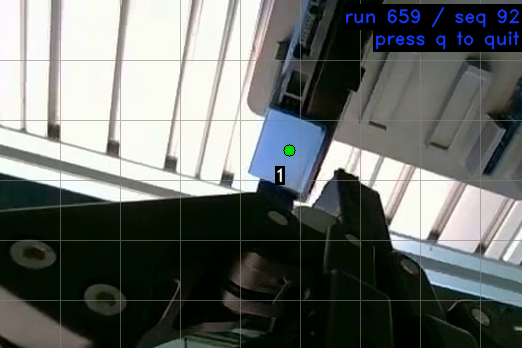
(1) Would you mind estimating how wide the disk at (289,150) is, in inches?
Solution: around 0.8 in
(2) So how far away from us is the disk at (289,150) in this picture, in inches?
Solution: around 7.0 in
